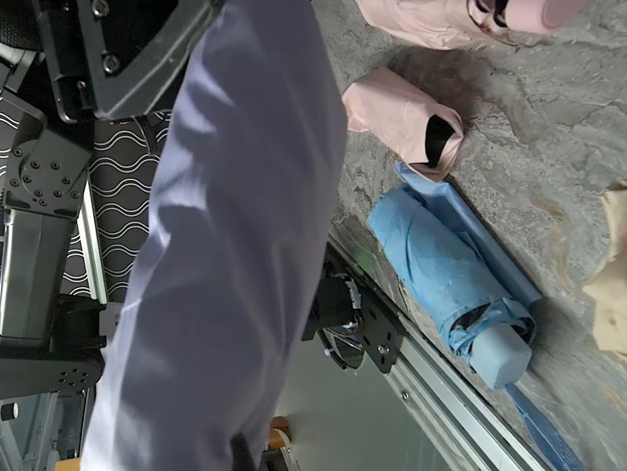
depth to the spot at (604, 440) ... 0.310m
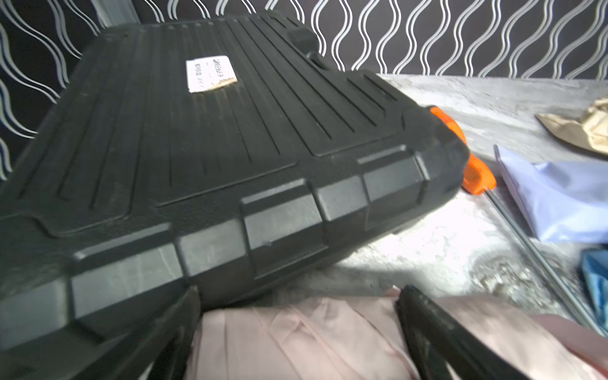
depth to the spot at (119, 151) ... 0.120m
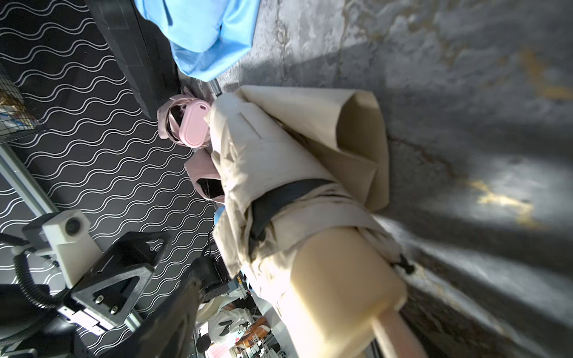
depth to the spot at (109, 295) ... 0.249m
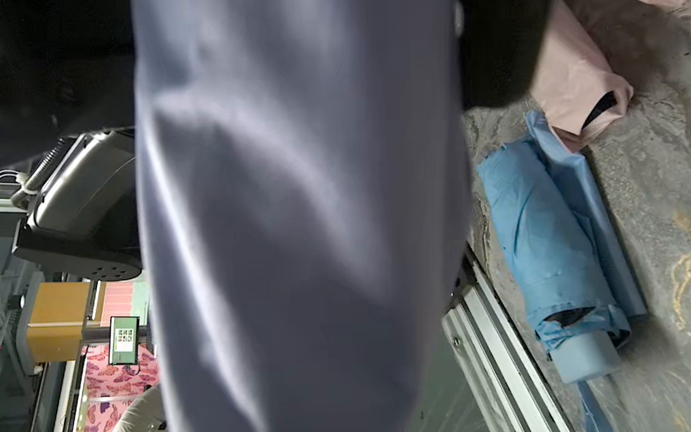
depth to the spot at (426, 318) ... 0.067m
